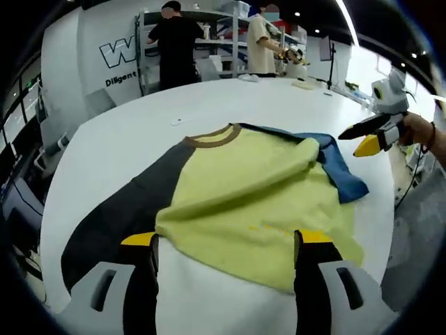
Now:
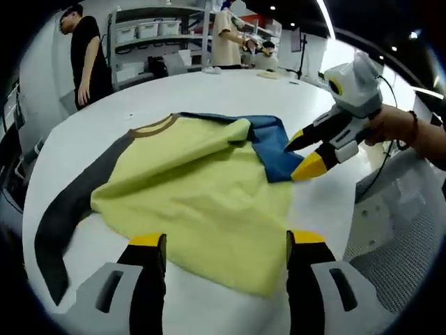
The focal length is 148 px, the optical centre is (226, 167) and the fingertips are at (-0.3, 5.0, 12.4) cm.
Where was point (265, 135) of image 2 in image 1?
[328, 155]
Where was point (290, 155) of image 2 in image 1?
[352, 176]
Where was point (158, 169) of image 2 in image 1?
[242, 191]
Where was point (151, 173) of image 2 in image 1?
[234, 195]
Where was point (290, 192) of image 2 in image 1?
[353, 211]
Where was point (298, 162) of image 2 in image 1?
[358, 183]
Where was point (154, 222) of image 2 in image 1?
[243, 248]
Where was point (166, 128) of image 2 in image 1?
[230, 139]
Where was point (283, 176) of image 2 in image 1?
[350, 197]
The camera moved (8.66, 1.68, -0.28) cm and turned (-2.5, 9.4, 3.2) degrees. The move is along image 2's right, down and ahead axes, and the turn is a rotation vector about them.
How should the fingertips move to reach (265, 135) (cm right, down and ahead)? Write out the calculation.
Same point in image 1: (328, 155)
Lens distortion: too large to triangulate
Estimated depth ≈ 29.6 cm
Right of the camera ≈ 8.1 cm
Down from the camera ≈ -6.8 cm
From the fingertips = (right, down, depth) − fingertips = (8.1, -6.8, 29.6) − (-0.3, 5.0, 12.4) = (8.4, -11.8, 17.2) cm
Is that point where the fingertips would close? no
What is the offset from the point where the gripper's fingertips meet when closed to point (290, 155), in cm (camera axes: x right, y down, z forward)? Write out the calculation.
Same point in image 1: (352, 176)
Lens distortion: too large to triangulate
Estimated depth ≈ 23.8 cm
Right of the camera ≈ 11.1 cm
Down from the camera ≈ -2.1 cm
From the fingertips = (right, down, depth) − fingertips = (11.1, -2.1, 23.8) − (-0.3, 5.0, 12.4) = (11.4, -7.1, 11.4) cm
Is that point where the fingertips would close? no
